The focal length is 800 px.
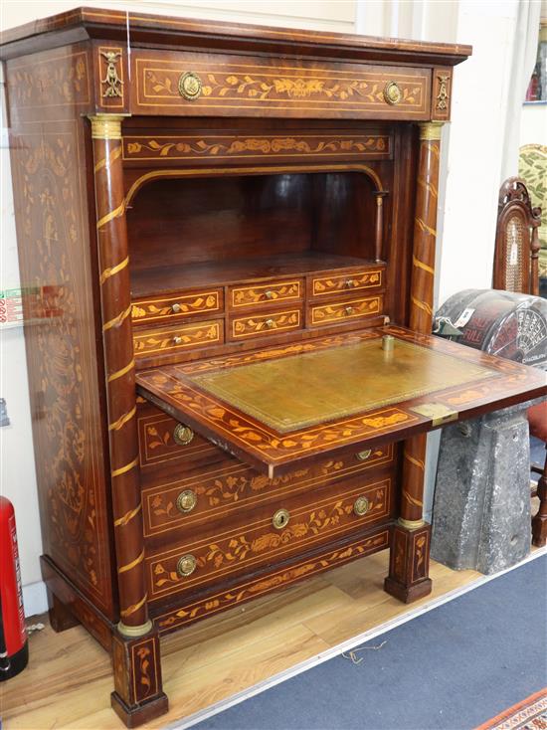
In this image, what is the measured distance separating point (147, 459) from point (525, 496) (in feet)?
4.97

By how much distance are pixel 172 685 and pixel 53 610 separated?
1.66 ft

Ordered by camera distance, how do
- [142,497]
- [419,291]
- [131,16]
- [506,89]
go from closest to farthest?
[131,16]
[142,497]
[419,291]
[506,89]

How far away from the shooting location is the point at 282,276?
7.52 feet

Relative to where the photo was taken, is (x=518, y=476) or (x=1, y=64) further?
(x=518, y=476)

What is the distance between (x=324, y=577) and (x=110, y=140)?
1799mm

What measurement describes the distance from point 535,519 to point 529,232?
1.25 metres

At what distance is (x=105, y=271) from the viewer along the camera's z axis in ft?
6.16

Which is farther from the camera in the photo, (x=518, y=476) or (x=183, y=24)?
(x=518, y=476)

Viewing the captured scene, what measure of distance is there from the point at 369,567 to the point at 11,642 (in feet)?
4.28

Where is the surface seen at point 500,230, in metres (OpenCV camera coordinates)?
(0.95, -0.56, 3.32)

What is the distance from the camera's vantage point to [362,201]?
2.56 meters

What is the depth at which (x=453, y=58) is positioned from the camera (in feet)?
7.56

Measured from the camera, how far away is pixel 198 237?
8.33 feet

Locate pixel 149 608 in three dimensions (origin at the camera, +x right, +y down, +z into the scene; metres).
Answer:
(-0.34, 0.68, 2.21)

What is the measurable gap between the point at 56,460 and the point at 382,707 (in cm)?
118

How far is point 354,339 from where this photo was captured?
94.5 inches

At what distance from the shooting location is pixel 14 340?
7.97 feet

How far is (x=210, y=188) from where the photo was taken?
8.31 feet

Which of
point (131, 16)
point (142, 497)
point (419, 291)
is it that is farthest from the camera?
point (419, 291)

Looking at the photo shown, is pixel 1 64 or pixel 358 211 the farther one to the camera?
pixel 358 211

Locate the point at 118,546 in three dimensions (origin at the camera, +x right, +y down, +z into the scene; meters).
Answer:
(-0.40, 0.47, 2.07)

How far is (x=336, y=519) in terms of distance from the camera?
2.55 metres
